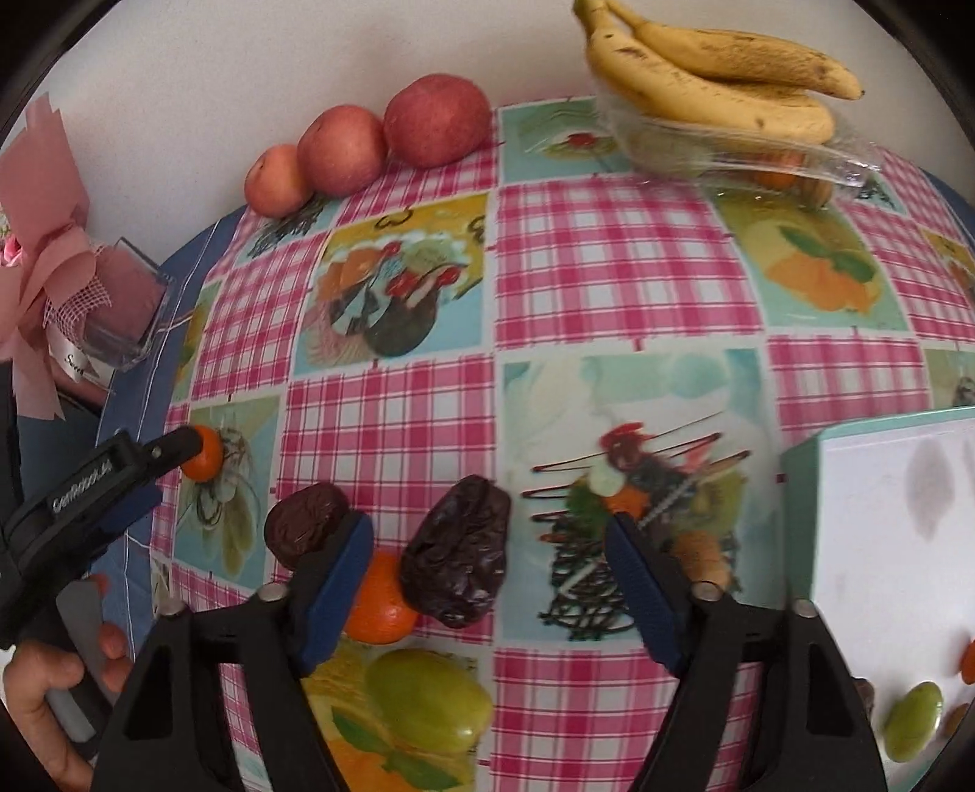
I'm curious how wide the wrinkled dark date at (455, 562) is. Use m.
The real-world width of the wrinkled dark date at (455, 562) is close to 0.034 m.
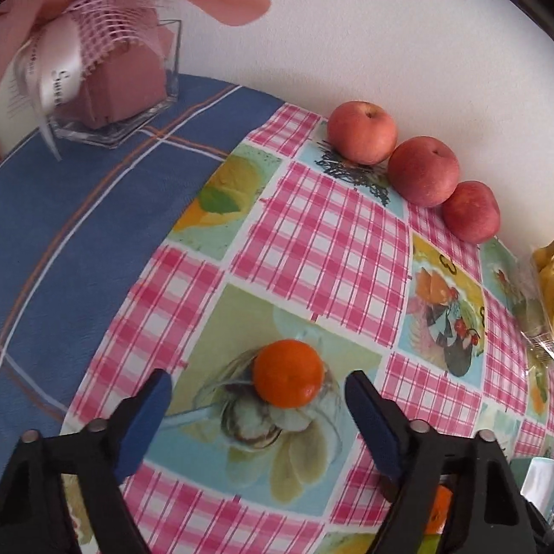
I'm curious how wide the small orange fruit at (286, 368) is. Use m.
The real-world width of the small orange fruit at (286, 368) is close to 0.035 m.
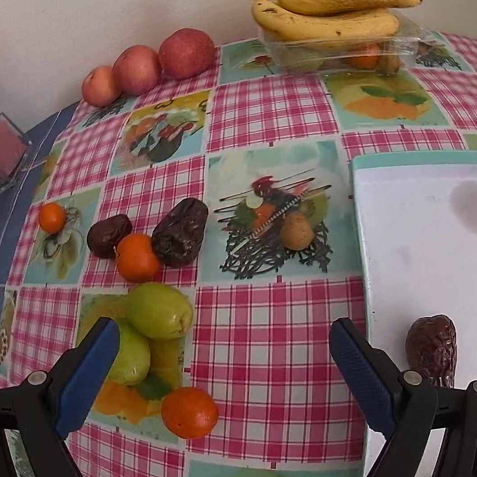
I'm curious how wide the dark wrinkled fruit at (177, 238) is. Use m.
The real-world width of the dark wrinkled fruit at (177, 238) is close to 0.035 m.
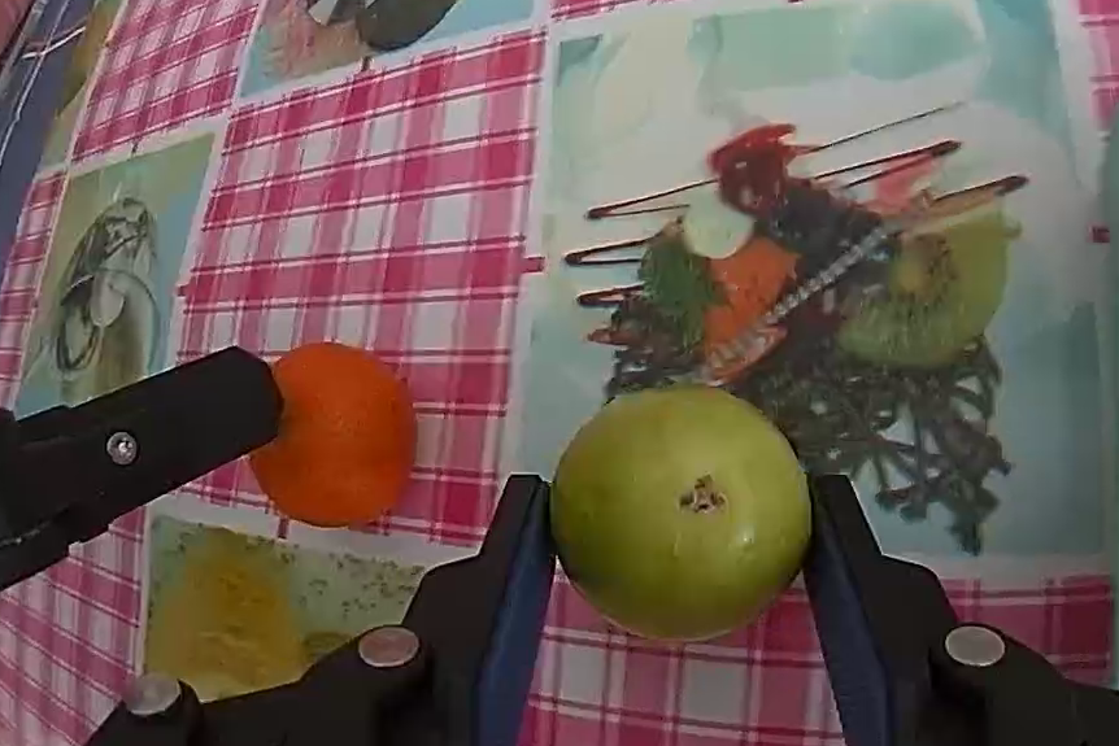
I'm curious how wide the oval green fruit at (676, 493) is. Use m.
The real-world width of the oval green fruit at (676, 493) is close to 0.035 m.
